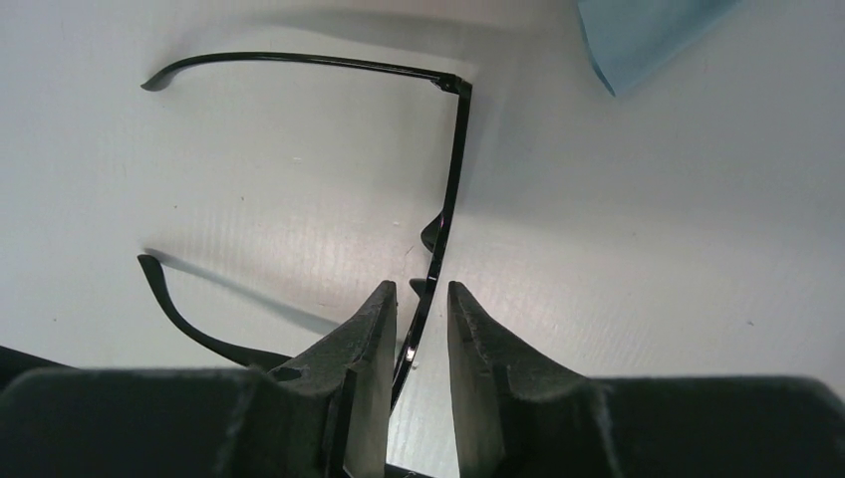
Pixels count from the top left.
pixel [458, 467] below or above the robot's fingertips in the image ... below
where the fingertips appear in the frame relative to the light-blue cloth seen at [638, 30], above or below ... below
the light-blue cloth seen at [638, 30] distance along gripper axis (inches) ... 2.7
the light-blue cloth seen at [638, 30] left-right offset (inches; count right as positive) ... 3.0
